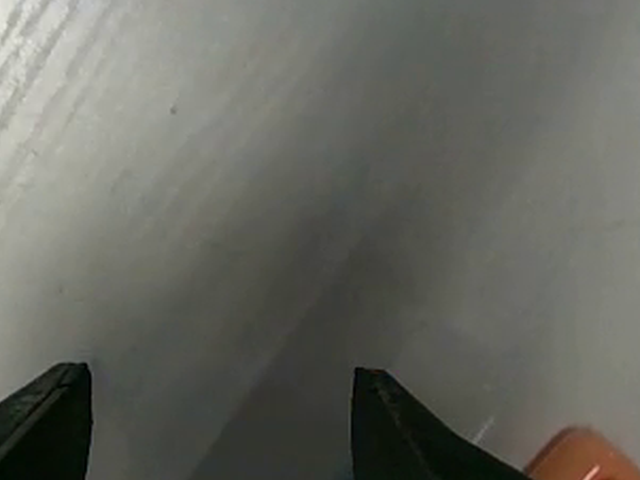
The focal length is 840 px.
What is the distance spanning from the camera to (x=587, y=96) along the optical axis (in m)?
0.161

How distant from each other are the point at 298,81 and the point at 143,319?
0.168ft

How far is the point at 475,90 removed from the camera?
0.514ft

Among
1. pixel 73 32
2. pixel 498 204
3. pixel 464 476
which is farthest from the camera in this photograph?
pixel 498 204

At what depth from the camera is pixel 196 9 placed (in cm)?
14.5

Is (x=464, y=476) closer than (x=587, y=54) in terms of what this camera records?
Yes

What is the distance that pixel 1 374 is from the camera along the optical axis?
14.8 cm

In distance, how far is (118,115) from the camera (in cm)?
14.5

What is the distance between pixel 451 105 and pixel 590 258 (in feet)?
0.135

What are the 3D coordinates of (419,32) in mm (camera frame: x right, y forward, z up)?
(17, 153, 37)

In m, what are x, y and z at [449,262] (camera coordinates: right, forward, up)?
(0.024, 0.161, -0.004)

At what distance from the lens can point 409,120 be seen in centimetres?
15.5

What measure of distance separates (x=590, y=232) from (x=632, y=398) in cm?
3.7

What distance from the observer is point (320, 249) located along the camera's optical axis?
156 millimetres

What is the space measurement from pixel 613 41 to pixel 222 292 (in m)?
0.085

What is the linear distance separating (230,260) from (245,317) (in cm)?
1.1

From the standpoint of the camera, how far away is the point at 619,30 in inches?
6.31

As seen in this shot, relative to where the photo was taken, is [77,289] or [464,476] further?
[77,289]

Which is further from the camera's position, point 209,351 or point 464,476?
point 209,351

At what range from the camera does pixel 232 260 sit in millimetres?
153

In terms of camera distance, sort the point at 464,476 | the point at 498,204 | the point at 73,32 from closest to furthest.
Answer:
the point at 464,476, the point at 73,32, the point at 498,204

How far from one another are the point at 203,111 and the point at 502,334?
7.2cm

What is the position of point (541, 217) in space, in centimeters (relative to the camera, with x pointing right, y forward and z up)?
(4.2, 16.3, 0.4)
